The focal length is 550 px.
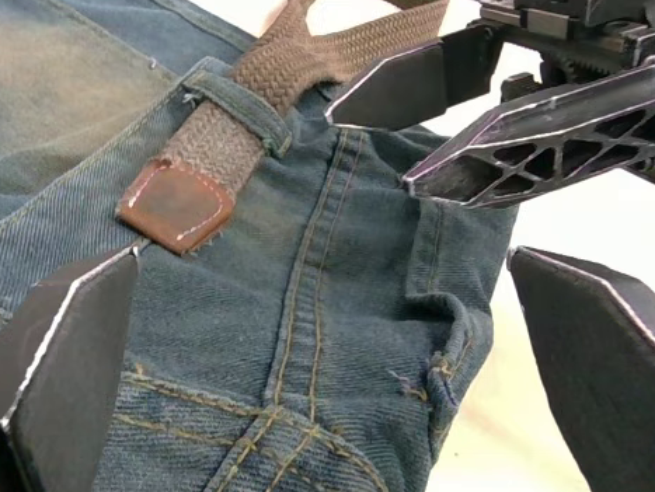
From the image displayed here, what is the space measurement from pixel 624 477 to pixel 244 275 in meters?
0.124

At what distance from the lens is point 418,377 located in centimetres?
14.9

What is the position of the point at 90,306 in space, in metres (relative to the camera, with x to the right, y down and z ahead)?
(-0.033, 0.008, 0.075)

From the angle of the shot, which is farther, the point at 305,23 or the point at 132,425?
the point at 305,23

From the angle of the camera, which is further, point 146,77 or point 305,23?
point 305,23

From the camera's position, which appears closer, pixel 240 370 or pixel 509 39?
pixel 240 370

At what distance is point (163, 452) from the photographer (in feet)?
0.383

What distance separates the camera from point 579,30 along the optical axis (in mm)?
165

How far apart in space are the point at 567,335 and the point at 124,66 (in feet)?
0.832

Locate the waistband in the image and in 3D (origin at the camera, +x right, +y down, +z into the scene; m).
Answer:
[75,215], at (-0.083, -0.010, 0.174)

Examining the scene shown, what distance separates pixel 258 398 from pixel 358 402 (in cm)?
2.5

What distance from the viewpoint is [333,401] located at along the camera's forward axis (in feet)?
0.452

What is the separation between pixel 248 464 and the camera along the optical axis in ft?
0.385

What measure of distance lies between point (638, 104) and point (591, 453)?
10.4cm

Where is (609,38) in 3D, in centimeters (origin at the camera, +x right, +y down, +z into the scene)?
(7.9, -5.9, 15.9)

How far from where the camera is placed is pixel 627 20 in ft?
0.534

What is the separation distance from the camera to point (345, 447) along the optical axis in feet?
0.408

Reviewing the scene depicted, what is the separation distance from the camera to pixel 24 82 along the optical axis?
0.765 ft
